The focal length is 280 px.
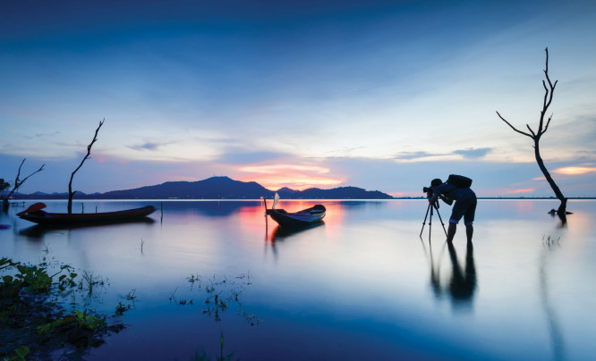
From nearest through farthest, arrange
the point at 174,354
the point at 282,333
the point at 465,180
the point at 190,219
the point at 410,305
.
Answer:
the point at 174,354
the point at 282,333
the point at 410,305
the point at 465,180
the point at 190,219

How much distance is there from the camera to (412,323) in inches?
225

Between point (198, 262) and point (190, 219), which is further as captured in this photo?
point (190, 219)

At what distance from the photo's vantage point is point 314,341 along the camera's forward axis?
4914 mm

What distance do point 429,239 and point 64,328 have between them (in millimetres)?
17242

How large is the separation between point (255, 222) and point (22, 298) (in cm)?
2653

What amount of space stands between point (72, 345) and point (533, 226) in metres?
33.5

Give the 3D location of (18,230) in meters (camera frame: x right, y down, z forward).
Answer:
(-21.54, 3.89, 21.33)

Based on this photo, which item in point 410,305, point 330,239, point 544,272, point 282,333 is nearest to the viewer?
point 282,333

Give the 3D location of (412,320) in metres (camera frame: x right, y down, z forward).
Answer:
(2.44, 2.98, 5.88)

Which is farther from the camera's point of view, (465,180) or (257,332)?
(465,180)

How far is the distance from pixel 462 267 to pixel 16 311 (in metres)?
12.4

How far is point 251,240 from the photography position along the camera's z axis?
59.5ft

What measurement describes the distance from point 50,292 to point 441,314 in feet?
31.6

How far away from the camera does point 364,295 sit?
24.6ft

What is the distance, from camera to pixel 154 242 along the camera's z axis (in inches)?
670

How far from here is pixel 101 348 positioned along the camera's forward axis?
4426mm

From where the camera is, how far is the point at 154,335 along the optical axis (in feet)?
16.7

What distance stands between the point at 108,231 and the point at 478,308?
2443cm

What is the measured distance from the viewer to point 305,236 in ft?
64.3

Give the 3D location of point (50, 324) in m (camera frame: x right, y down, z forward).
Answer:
(-4.15, 2.43, 4.65)

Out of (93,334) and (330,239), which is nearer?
(93,334)

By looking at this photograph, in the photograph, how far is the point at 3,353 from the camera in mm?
3865
